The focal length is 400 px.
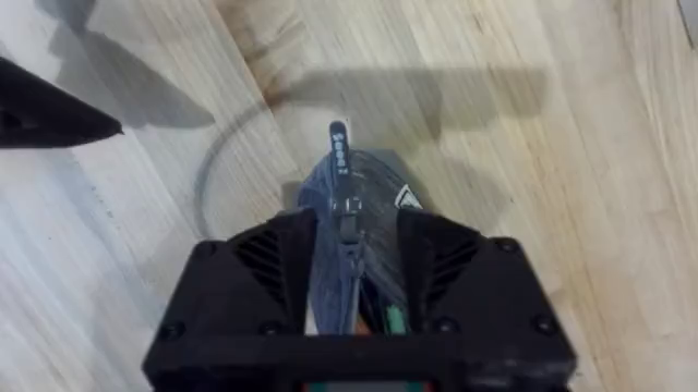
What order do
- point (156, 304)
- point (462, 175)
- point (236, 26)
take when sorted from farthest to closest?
point (156, 304) > point (462, 175) > point (236, 26)

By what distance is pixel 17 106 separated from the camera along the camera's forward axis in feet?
0.493

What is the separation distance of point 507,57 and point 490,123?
0.143 feet

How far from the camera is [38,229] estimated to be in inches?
11.33

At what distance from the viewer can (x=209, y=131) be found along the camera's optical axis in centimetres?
27.1

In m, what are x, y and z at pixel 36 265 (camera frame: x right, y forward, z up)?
(-0.234, 0.294, -0.056)

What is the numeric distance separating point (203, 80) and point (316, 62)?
0.076m

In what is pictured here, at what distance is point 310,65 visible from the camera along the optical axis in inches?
10.28

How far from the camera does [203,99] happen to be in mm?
266

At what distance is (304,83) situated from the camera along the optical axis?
0.264m

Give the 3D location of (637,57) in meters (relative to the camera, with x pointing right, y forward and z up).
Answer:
(0.184, 0.258, 0.087)

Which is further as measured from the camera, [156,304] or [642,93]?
[156,304]

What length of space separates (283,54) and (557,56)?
17.8cm

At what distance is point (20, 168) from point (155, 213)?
97 mm

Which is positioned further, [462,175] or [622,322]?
[622,322]

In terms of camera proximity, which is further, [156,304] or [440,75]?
[156,304]

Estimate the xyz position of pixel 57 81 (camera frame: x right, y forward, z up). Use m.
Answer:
(-0.197, 0.264, 0.072)

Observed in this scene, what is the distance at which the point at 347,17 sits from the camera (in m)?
0.254

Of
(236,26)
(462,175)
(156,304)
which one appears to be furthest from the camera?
(156,304)

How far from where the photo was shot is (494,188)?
27.9 centimetres

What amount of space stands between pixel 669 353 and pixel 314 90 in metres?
0.334

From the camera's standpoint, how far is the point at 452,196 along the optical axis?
11.04 inches

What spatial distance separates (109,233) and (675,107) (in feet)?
1.317
